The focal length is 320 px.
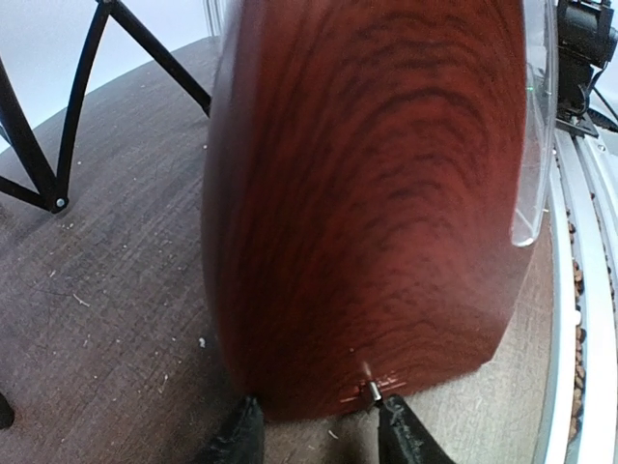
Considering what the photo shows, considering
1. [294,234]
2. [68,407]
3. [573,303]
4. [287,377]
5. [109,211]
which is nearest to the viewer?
[294,234]

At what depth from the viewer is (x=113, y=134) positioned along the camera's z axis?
0.306m

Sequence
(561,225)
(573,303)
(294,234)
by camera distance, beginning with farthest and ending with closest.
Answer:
(561,225) → (573,303) → (294,234)

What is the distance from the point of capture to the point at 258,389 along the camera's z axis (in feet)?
0.296

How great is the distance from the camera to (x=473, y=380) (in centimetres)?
12.0

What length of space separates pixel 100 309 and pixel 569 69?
20.14 inches

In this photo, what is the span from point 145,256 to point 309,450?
14.2 cm

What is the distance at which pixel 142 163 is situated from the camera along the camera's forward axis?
0.251 meters

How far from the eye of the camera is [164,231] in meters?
0.191

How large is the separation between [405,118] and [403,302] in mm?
45

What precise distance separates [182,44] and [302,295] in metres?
0.824

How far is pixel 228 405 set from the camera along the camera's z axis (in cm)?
11.9

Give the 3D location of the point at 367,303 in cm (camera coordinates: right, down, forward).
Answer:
(1.2, 1.5, 7.6)

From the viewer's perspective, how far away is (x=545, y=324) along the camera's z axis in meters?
0.133

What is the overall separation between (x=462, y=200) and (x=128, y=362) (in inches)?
6.05

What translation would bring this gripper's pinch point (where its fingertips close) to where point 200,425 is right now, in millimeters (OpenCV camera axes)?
(-49, 22, 19)

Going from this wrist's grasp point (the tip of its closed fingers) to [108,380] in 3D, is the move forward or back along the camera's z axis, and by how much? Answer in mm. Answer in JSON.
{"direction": "forward", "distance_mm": 31}

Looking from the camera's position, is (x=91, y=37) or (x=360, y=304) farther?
(x=91, y=37)

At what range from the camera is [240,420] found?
74 mm

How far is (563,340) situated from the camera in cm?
12.6

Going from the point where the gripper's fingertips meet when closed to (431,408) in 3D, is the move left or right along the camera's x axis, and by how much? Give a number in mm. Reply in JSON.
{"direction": "right", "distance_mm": 45}

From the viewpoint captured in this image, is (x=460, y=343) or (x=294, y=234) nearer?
(x=294, y=234)

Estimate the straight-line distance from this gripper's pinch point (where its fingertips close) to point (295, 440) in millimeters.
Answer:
30

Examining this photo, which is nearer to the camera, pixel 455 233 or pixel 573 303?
pixel 455 233

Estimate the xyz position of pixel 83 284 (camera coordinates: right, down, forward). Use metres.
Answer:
(-0.144, 0.026, 0.163)

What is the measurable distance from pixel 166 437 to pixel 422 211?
0.421ft

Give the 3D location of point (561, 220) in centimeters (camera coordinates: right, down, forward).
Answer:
(17.0, -1.5, 18.2)
